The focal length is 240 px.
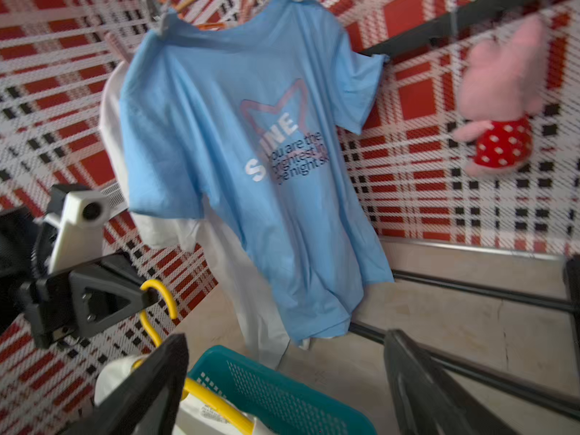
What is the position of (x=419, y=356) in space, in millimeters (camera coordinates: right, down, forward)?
(41, 41, 79)

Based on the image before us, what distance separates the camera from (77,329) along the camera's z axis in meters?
0.244

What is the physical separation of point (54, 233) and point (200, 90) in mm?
246

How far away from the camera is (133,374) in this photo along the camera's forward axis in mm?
72

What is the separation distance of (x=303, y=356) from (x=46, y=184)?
2.334ft

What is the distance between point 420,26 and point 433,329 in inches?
19.90

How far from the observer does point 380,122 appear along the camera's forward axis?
58.6 cm

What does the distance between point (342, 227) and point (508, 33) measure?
0.392m

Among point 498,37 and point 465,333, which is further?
point 465,333

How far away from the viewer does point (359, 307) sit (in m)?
0.577

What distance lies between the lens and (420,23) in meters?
0.436

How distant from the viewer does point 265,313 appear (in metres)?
0.575

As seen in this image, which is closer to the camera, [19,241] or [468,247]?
[19,241]

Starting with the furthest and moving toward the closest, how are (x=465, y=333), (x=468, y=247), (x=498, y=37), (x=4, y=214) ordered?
1. (x=468, y=247)
2. (x=465, y=333)
3. (x=498, y=37)
4. (x=4, y=214)

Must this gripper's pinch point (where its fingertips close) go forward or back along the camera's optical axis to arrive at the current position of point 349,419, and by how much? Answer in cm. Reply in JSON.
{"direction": "forward", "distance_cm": 22.9}

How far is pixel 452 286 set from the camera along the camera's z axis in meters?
0.512

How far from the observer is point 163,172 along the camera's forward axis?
0.340 m

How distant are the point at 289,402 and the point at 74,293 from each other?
339 mm

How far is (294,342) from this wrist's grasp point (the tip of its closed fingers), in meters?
0.467

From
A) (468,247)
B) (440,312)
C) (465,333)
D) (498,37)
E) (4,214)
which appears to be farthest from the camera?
(468,247)

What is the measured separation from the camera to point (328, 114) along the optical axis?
0.485 metres

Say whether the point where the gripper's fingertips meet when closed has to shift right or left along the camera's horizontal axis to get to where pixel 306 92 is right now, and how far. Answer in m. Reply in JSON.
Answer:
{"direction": "right", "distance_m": 0.032}

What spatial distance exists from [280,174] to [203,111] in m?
0.163

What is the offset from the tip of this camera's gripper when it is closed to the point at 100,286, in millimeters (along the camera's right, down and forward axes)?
(-185, 14, 139)

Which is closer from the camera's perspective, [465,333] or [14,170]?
[465,333]

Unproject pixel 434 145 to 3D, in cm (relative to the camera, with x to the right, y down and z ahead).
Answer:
(32.2, -15.0, 55.2)

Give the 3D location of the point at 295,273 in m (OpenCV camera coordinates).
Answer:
(0.010, 0.097, 0.461)
